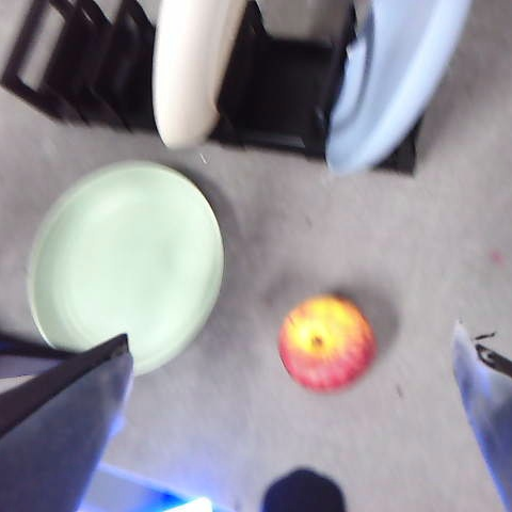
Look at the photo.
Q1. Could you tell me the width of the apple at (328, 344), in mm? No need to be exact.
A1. 68

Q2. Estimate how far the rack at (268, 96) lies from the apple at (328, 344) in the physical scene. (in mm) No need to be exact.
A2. 251

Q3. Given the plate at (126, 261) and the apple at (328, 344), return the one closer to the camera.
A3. apple

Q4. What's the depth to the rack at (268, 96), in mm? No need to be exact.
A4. 462

